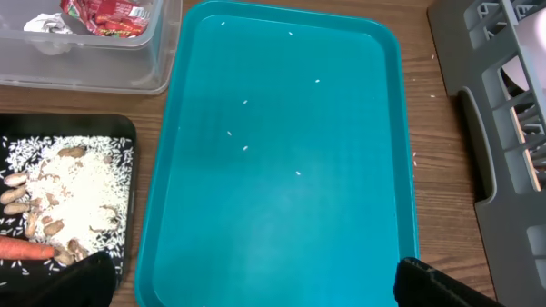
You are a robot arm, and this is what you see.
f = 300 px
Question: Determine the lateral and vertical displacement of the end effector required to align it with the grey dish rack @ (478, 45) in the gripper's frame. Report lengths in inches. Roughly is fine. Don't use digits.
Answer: Right: eleven inches, up: two inches.

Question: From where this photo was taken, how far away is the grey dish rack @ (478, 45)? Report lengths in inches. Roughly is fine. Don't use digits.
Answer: Fifteen inches.

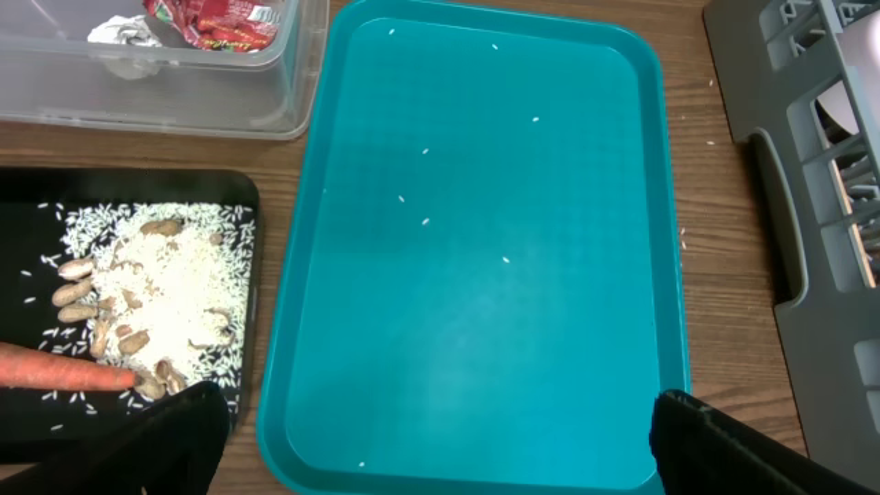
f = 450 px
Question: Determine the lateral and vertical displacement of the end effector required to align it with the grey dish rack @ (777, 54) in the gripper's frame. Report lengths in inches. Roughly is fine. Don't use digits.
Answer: Right: eleven inches, up: two inches.

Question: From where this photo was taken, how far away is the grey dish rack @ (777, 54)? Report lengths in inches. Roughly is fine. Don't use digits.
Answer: Fifteen inches.

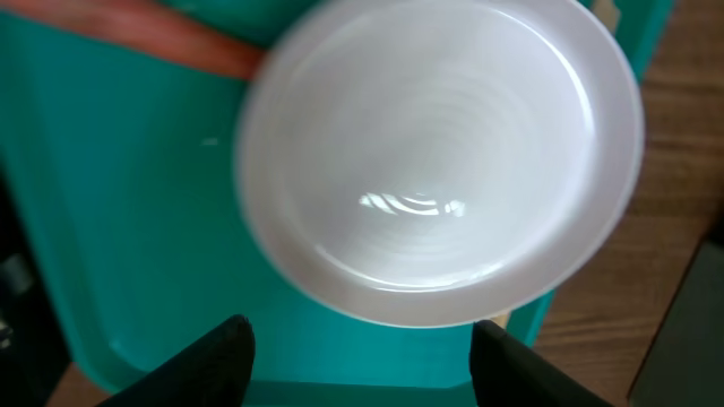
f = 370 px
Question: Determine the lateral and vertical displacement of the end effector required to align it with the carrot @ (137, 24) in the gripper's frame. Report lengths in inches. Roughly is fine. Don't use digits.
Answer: Left: four inches, up: three inches.

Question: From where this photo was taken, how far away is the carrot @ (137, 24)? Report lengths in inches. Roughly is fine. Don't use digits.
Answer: Six inches.

